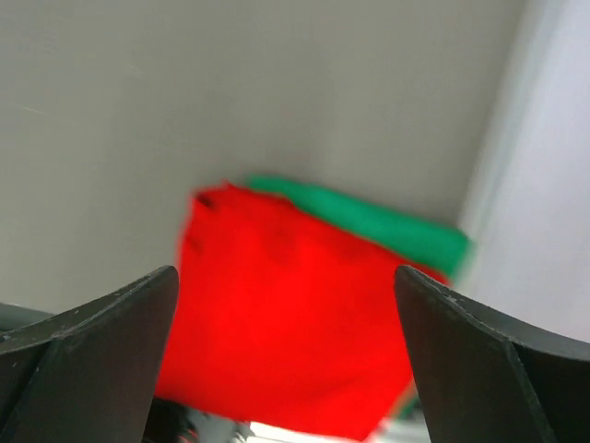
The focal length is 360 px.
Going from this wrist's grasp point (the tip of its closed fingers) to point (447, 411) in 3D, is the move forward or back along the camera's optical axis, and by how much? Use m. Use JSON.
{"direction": "back", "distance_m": 0.048}

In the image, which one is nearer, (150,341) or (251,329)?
(150,341)

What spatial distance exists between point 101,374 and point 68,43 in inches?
12.89

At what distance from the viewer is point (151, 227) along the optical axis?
338mm

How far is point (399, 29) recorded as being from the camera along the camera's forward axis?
0.335 meters

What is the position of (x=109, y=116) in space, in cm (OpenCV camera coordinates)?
(-16.6, -9.6, 32.0)

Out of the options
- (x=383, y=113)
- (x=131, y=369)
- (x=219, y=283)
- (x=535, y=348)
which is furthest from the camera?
(x=383, y=113)

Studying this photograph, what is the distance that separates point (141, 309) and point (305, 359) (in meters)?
0.241

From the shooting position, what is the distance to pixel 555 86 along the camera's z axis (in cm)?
35.0

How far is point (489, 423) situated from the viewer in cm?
7.9

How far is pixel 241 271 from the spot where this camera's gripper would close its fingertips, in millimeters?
168

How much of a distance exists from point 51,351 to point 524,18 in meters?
0.446

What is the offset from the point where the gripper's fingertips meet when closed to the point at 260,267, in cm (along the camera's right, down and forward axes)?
(-2.6, 1.7, 16.3)

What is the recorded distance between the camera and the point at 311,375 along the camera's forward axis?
32.8cm

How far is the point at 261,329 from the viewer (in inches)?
12.52

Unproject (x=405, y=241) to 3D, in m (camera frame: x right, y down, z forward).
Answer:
(0.104, 0.016, 0.339)

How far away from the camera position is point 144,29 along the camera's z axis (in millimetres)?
312

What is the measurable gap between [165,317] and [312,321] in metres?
0.205

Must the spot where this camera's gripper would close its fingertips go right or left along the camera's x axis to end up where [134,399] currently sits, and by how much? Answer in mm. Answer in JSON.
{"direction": "left", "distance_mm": 44}

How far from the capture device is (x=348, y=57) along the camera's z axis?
0.333 meters

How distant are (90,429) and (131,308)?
0.031 meters

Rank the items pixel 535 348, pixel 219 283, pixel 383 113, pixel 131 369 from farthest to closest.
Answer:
pixel 383 113 > pixel 219 283 > pixel 131 369 > pixel 535 348

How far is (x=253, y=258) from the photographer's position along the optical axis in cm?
31.1

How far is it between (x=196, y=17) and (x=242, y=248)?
0.678 feet

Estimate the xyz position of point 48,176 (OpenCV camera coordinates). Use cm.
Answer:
(-22.3, -4.3, 32.3)

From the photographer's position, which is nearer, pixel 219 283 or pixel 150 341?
pixel 150 341
